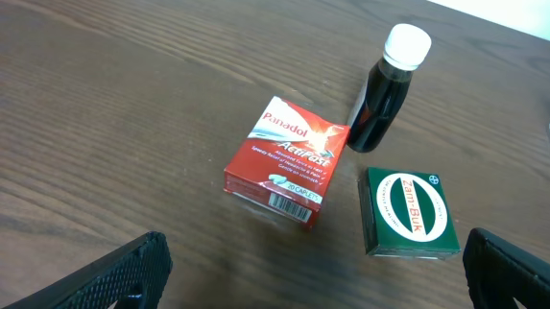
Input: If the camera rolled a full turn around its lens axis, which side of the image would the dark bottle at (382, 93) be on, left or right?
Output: right
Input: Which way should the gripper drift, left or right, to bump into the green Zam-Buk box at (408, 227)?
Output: right
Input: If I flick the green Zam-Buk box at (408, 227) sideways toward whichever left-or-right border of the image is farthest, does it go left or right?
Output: left
